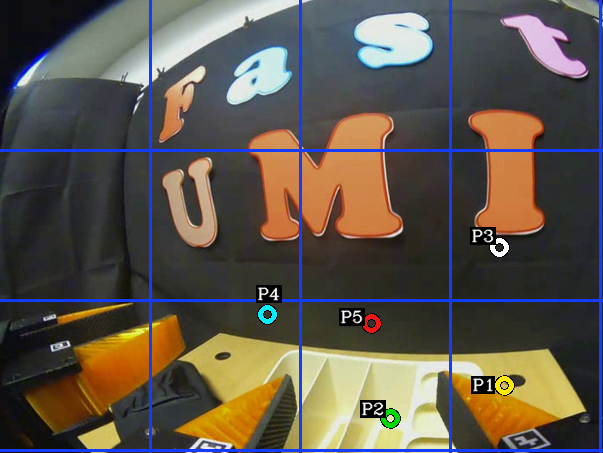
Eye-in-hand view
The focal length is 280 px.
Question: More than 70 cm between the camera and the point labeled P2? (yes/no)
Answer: No

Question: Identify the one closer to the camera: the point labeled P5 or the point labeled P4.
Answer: The point labeled P5

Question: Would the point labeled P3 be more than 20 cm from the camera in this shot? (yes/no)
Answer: Yes

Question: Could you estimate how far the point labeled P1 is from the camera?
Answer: 37.6 cm

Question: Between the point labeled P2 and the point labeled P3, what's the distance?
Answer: 44.8 cm

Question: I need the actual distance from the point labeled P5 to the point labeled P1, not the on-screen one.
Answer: 37.9 cm

